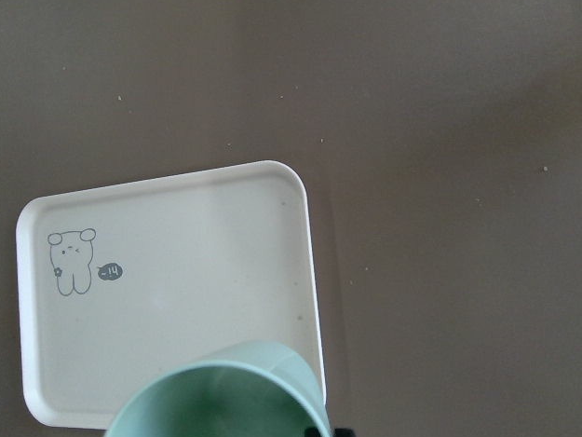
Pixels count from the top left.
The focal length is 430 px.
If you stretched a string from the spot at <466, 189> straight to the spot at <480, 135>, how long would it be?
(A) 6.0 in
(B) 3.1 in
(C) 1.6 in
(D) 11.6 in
(C)
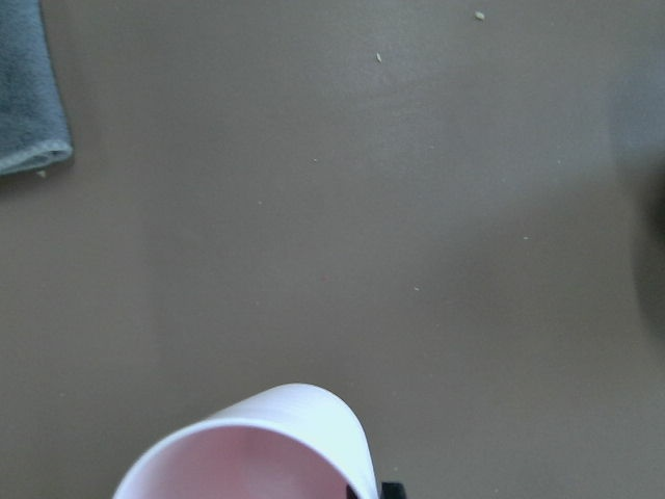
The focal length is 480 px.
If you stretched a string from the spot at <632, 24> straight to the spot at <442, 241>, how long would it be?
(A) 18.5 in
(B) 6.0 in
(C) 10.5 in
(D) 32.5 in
(B)
